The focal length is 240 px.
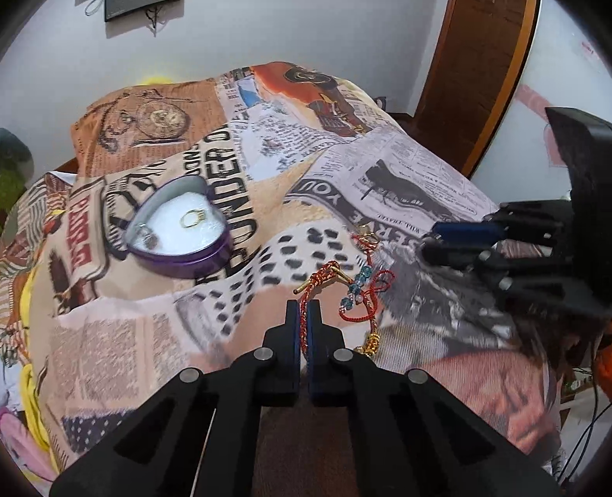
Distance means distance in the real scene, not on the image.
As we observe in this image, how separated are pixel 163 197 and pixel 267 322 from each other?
0.557ft

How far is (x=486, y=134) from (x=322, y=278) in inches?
50.05

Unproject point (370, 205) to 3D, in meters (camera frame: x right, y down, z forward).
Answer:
(0.062, -0.041, 0.222)

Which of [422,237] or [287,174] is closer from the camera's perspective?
[422,237]

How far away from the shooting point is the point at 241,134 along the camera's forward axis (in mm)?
324

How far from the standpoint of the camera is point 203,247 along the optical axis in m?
0.18

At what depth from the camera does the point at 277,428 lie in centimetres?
9.1

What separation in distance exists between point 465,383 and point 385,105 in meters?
1.75

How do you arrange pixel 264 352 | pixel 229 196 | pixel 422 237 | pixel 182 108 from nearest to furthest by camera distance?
pixel 264 352
pixel 422 237
pixel 229 196
pixel 182 108

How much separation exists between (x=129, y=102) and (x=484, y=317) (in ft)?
2.21

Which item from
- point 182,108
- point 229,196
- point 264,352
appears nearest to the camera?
point 264,352

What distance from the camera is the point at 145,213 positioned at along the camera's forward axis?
0.19 m

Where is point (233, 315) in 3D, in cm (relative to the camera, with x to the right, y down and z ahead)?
(-5.3, 4.9, 16.5)

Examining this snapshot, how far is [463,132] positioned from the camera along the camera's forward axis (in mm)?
1426

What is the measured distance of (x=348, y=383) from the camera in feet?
0.22

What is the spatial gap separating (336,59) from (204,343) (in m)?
1.73

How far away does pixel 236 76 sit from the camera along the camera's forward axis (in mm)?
598

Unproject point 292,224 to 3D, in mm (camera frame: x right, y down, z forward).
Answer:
(-10, -18, 186)

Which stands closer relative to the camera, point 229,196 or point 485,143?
point 229,196

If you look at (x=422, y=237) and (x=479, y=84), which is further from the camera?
(x=479, y=84)

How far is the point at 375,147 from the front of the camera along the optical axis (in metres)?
0.31

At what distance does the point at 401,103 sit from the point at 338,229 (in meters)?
2.24

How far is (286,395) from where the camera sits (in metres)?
0.07
